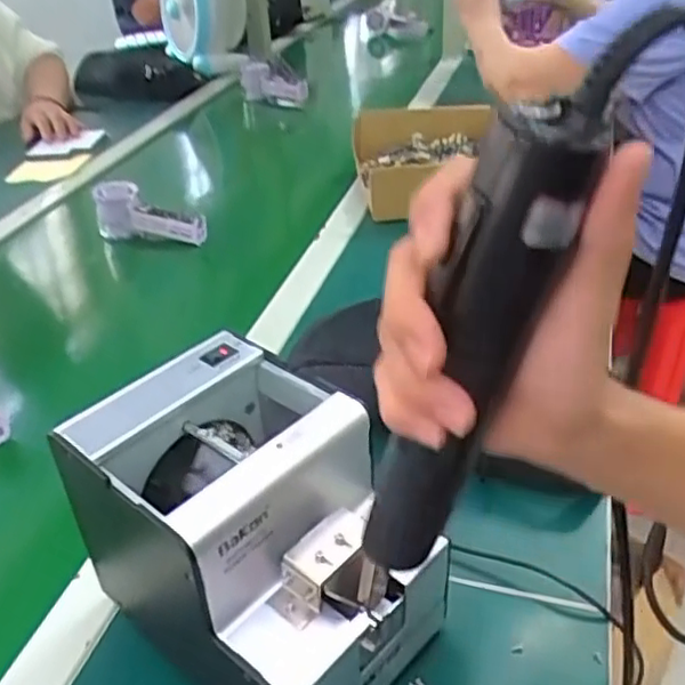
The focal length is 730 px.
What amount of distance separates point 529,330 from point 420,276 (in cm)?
4.4

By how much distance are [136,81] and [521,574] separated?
1534 millimetres

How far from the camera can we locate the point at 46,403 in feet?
5.858

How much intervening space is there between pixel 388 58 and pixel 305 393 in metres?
2.052

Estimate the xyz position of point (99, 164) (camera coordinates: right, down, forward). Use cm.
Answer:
(-66.2, -48.4, 199.7)

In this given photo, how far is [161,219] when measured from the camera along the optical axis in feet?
3.073

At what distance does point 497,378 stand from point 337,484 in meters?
0.189

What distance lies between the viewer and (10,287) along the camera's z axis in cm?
166.9

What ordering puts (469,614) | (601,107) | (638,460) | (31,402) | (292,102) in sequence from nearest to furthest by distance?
(601,107) < (638,460) < (469,614) < (292,102) < (31,402)

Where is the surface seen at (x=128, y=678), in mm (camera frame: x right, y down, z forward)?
(-125, 196, 428)

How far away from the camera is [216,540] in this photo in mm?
339

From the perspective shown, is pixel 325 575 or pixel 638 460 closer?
pixel 638 460

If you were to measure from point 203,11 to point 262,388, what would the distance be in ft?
4.754

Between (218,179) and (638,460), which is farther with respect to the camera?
(218,179)

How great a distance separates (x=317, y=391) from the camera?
41.5 cm

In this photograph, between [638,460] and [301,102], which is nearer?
[638,460]

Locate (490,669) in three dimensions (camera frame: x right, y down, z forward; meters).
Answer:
(0.085, 0.189, 0.422)

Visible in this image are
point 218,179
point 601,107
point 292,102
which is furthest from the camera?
point 218,179

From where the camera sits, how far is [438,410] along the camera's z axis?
0.842 ft

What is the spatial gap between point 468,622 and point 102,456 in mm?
242

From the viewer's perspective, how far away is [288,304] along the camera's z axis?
1.025 m

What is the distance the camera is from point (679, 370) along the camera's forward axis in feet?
4.356

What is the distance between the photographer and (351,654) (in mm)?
361
